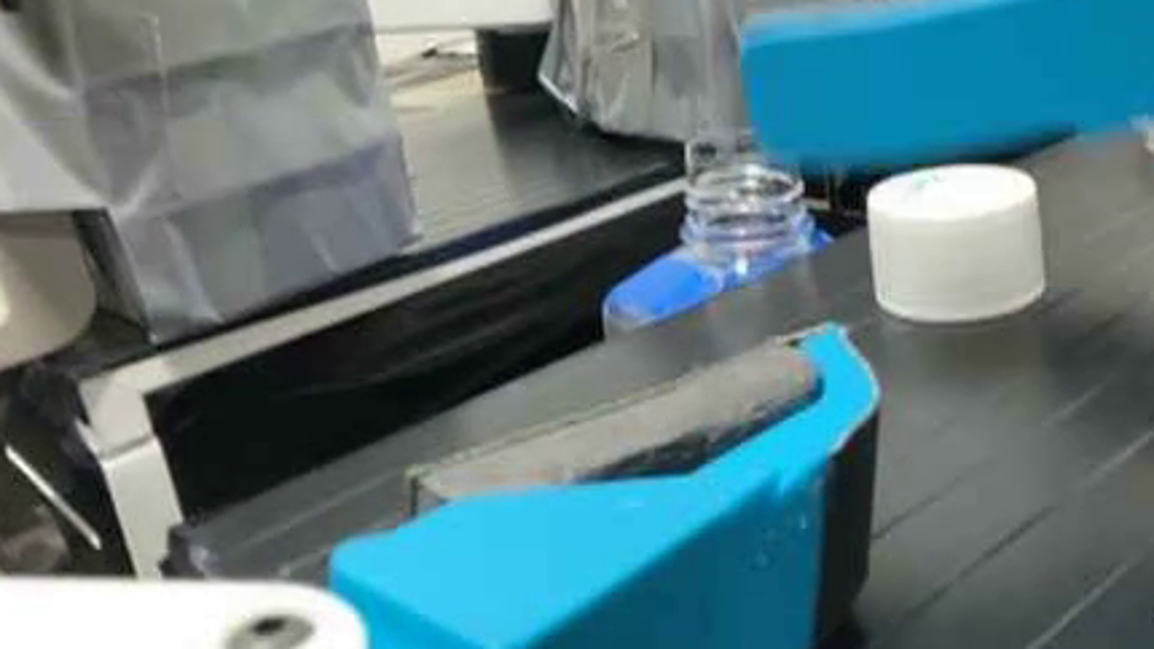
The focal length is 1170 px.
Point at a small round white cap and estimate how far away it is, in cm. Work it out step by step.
Pixel: (956, 234)
Opposite edges: (870, 252), (1038, 236)
Size in the image = sqrt((1038 - 870)^2 + (252 - 236)^2) = 169 px
Actual size ≈ 3.7 cm
Distance from the camera = focal length * actual size / size in the image = 1170 * 3.7 / 169 = 25.6 cm
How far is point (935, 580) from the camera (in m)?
0.172
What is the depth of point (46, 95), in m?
0.298
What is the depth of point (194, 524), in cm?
22.2
